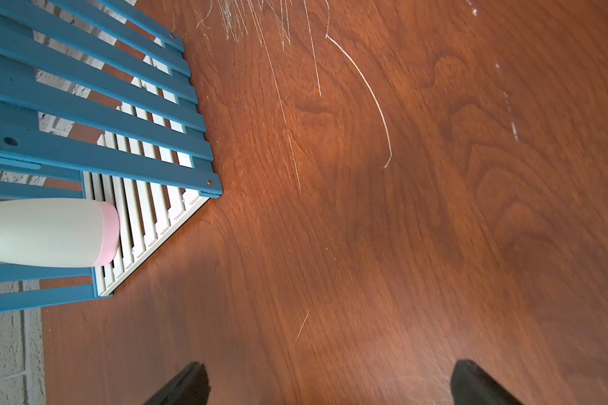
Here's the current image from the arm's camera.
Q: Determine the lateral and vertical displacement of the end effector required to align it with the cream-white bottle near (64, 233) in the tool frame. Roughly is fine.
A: 33 centimeters left / 6 centimeters down
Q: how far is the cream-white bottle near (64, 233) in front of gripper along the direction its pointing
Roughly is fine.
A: Approximately 22 centimeters
